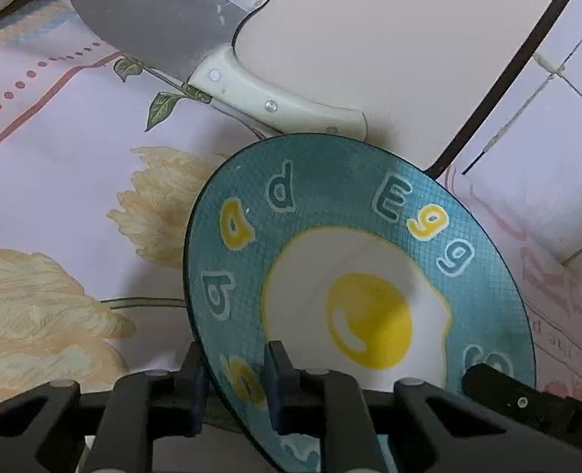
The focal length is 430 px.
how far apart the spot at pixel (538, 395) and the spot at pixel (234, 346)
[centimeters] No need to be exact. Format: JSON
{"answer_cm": 13}
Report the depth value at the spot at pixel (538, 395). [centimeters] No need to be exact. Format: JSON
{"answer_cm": 16}
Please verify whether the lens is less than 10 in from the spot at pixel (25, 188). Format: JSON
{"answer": true}
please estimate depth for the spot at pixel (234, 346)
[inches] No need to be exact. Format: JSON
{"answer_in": 6}
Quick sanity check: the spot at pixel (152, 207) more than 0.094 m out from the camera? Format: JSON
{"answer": true}
